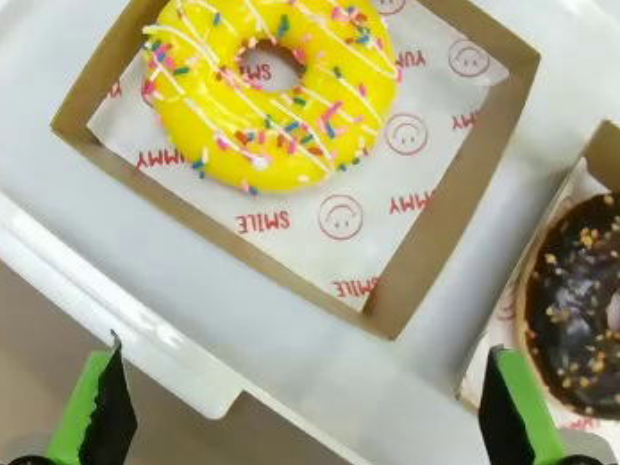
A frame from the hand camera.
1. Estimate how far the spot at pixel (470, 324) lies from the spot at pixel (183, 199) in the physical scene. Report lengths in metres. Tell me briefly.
The distance is about 0.124 m.
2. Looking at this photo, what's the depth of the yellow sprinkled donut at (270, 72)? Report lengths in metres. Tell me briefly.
I'd estimate 0.242 m.
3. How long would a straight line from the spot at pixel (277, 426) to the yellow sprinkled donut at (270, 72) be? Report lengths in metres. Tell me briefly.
Close to 0.138 m.
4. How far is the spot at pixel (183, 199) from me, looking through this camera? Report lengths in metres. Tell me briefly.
Its depth is about 0.236 m.
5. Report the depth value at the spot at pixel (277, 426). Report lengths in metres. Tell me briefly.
About 0.248 m.
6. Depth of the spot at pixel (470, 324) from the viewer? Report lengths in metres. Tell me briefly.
That's 0.256 m.
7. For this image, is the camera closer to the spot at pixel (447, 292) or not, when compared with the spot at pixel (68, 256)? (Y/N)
N
